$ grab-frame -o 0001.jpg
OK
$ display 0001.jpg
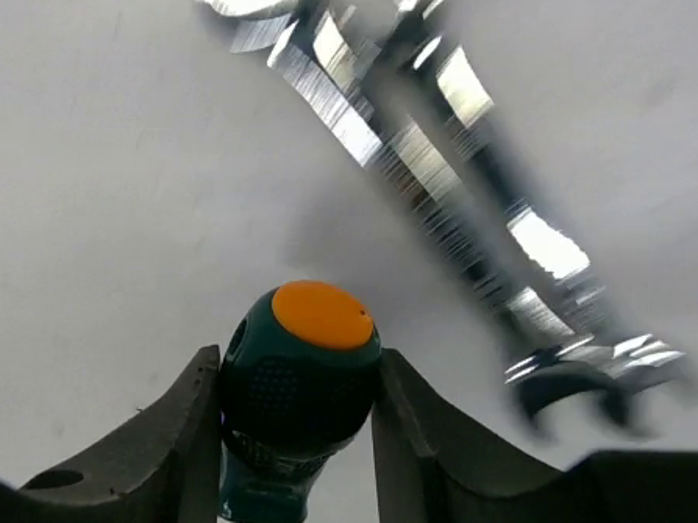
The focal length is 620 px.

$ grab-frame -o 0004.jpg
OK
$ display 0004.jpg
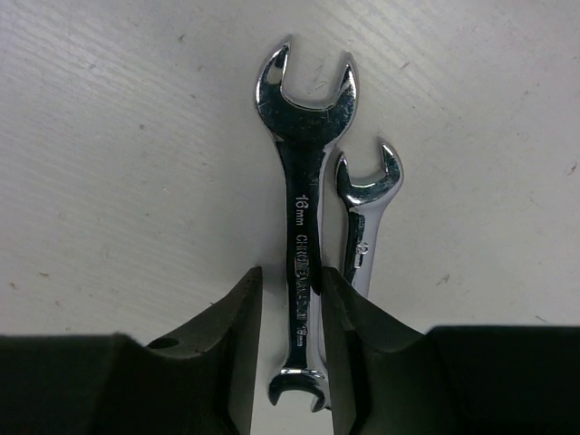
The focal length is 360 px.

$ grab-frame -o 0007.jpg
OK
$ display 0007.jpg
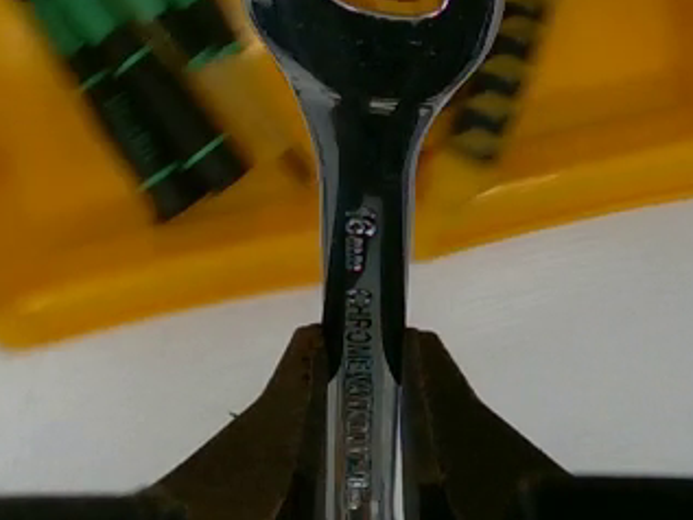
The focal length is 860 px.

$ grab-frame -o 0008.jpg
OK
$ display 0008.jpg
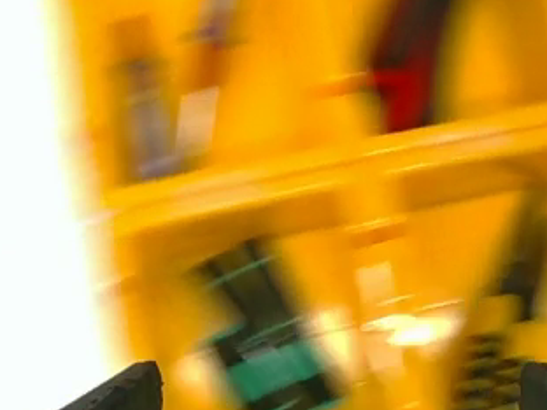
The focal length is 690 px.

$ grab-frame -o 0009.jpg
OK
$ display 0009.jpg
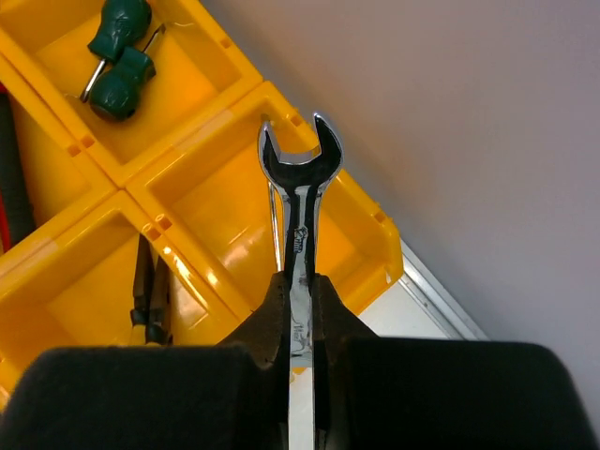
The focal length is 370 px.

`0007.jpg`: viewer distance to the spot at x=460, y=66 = 5 inches
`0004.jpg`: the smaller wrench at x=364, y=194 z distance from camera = 5 inches
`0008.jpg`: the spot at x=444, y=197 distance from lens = 14 inches
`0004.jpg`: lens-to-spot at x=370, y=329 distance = 3 inches
